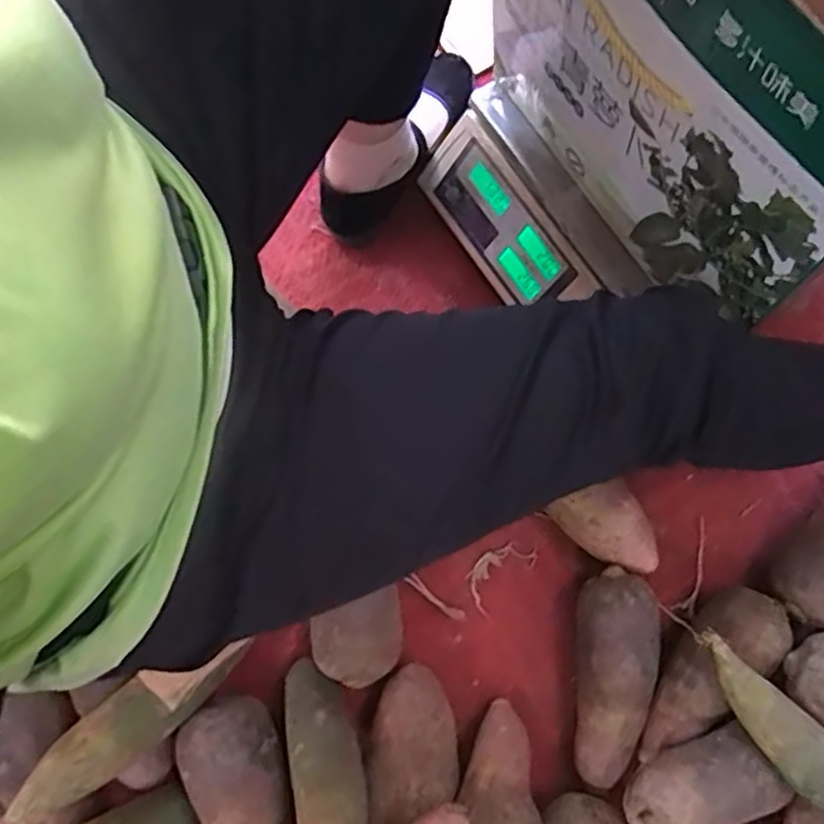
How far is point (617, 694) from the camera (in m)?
0.602
